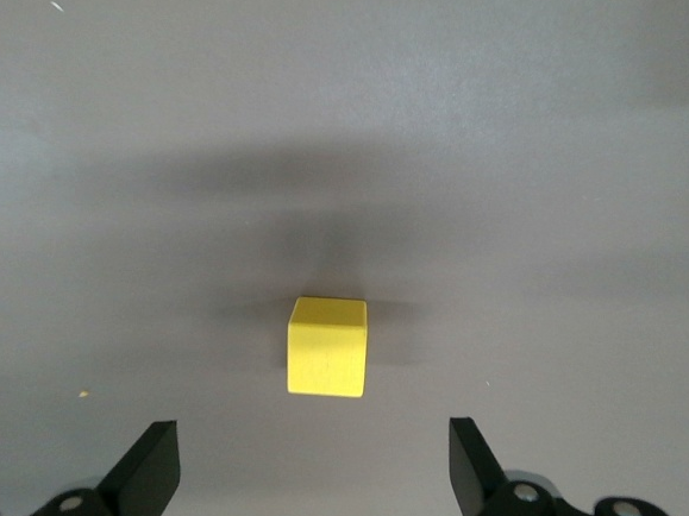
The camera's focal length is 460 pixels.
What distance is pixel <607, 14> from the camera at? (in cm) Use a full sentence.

The distance between the lens and pixel <607, 14> is 27.3 cm.

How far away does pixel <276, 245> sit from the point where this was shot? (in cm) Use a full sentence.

From where the picture was taken, pixel <276, 245> is about 32.1 cm away.

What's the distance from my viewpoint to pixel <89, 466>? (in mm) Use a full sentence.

The camera is separated from pixel <89, 466> by 378 mm.

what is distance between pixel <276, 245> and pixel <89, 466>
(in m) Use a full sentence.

Measured in 3D, the distance from pixel <276, 245> to pixel <89, 466> is 0.252 m.

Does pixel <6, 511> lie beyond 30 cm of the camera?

Yes

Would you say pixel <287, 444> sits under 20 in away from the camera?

Yes

